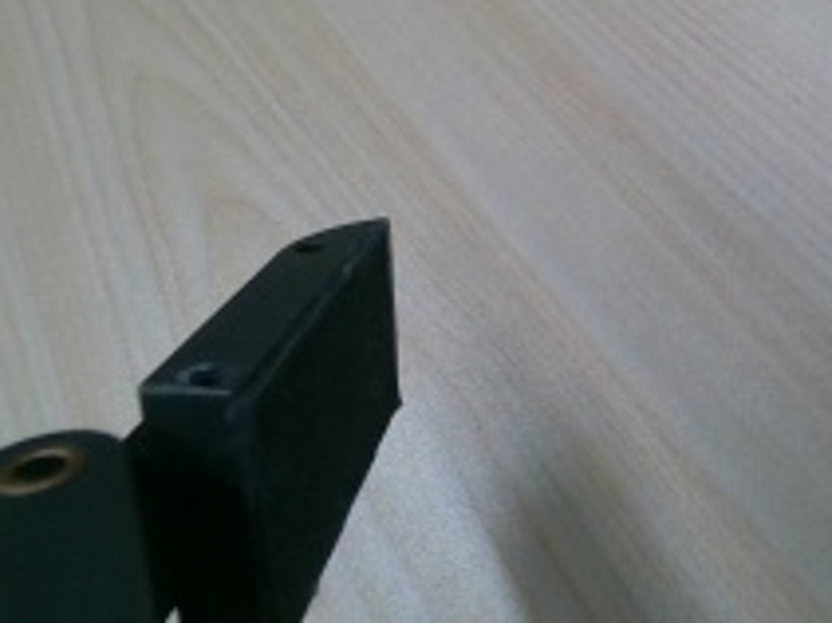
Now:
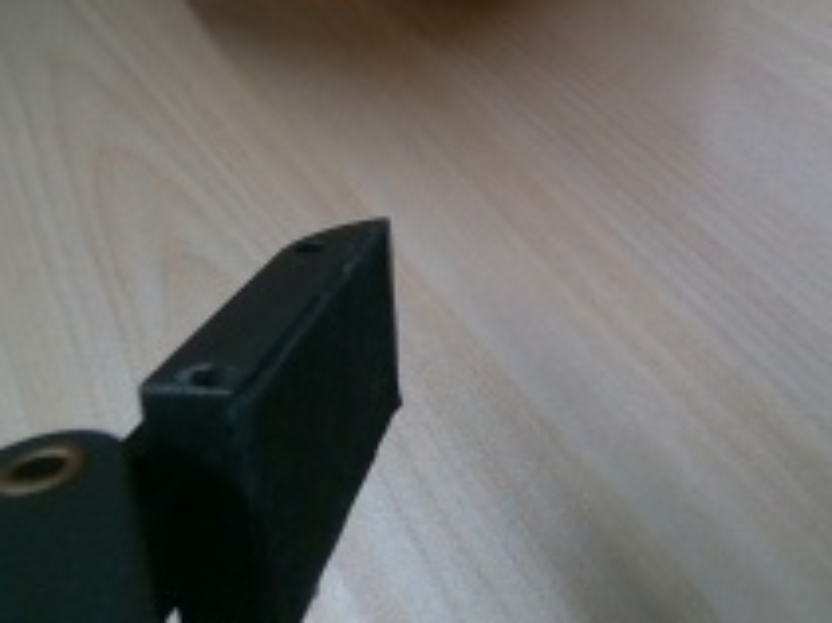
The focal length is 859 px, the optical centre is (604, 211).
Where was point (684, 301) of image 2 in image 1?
[811, 272]
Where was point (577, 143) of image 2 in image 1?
[679, 83]
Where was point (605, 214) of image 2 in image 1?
[714, 166]
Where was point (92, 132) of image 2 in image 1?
[130, 56]
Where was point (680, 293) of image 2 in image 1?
[806, 263]
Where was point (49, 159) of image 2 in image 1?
[83, 86]
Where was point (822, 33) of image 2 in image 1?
out of view
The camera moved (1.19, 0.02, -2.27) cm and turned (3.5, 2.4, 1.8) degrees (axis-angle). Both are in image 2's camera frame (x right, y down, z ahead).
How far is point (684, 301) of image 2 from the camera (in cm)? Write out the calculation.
Match in image 1: (811, 272)
Lens distortion: small
Without the rotation = (811, 272) rotated by (-3.5, -2.4, -1.8) degrees = (777, 318)
Disparity in x = 777 - 684 = 93 px
Pixels from centre = 777 - 604 = 173 px
Depth = (focal length · move right - pixels from centre · move ahead) / disparity = (859 · 1.19 - 173 · (-2.27)) / 93 = (1022.21 - (-392.71)) / 93 = 1414.92 / 93 = 15.2 cm
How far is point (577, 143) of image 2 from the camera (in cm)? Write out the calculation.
Match in image 1: (679, 83)
Lens distortion: small
Without the rotation = (679, 83) rotated by (-3.5, -2.4, -1.8) degrees = (639, 135)
Disparity in x = 639 - 577 = 62 px
Pixels from centre = 639 - 604 = 35 px
Depth = (focal length · move right - pixels from centre · move ahead) / disparity = (859 · 1.19 - 35 · (-2.27)) / 62 = (1022.21 - (-79.45)) / 62 = 1101.66 / 62 = 17.8 cm
